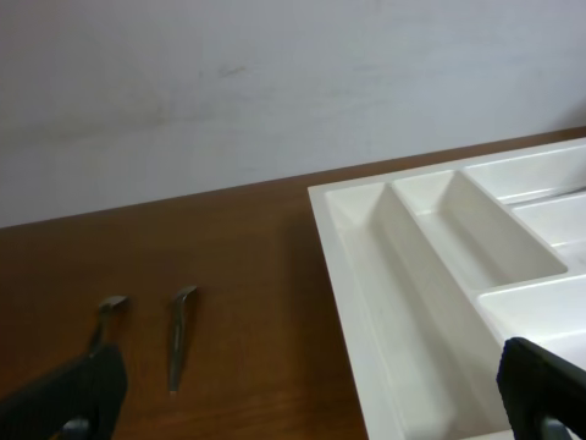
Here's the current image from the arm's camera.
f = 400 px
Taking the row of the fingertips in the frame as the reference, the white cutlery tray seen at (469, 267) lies above it.
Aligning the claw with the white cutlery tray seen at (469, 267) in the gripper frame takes 14.5 centimeters to the right and 13.1 centimeters down.
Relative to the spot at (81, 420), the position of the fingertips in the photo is higher.
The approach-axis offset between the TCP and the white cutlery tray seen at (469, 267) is 24.6 centimeters.
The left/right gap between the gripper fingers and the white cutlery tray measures 14.5 centimeters to the right.
